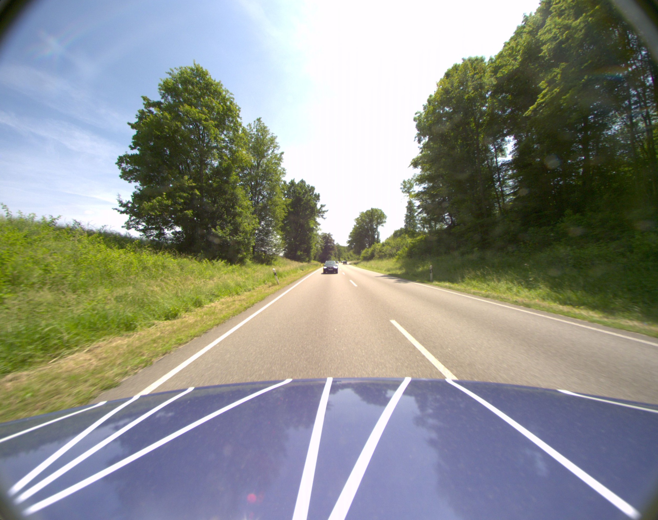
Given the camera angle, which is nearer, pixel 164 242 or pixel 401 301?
pixel 401 301

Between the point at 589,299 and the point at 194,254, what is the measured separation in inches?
862

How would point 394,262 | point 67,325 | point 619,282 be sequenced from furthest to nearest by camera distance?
point 394,262
point 619,282
point 67,325

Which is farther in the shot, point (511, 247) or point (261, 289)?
point (511, 247)

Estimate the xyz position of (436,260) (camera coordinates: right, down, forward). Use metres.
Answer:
(12.40, -0.29, 27.10)

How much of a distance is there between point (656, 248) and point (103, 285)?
1934cm

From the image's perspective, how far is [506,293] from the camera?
1009 cm

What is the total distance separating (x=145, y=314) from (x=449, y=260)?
22.8 m

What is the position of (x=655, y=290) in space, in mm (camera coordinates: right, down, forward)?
(10108, 872, 7176)

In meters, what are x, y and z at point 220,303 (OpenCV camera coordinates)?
(-4.60, 1.69, 9.70)

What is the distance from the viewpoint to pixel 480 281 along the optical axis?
12754 mm

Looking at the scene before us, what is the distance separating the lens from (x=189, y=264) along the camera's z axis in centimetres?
1417

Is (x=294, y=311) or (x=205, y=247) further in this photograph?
(x=205, y=247)

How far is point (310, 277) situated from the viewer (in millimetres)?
23014

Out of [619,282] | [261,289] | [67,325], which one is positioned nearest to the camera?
[67,325]

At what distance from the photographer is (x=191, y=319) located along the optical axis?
23.7 feet

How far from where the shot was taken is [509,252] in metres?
18.2

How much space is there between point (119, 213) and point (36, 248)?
811 cm

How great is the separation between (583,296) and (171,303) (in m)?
13.5

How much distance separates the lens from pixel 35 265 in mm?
6504

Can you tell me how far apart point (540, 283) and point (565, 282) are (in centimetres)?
116

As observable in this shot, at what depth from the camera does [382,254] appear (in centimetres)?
6196

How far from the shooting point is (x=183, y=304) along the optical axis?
25.3 feet
